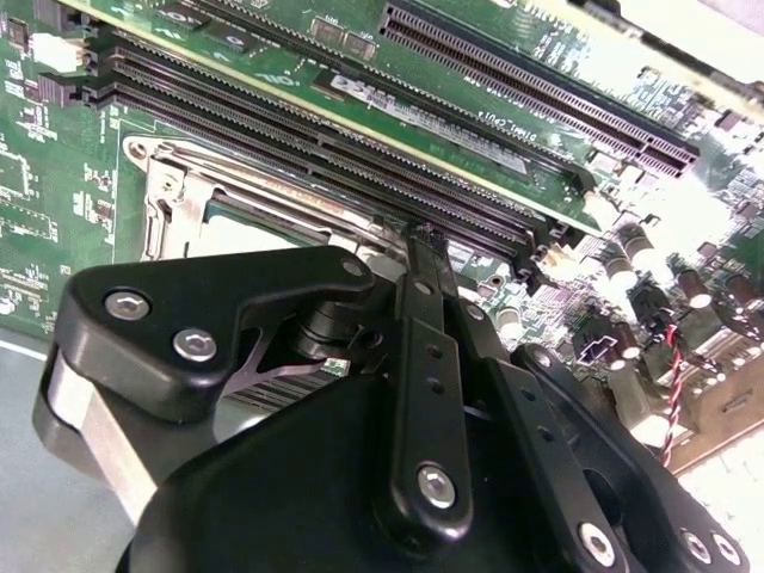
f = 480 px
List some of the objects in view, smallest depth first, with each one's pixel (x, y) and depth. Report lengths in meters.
green RAM module: [524, 173]; 0.119 m
green computer motherboard: [401, 79]; 0.128 m

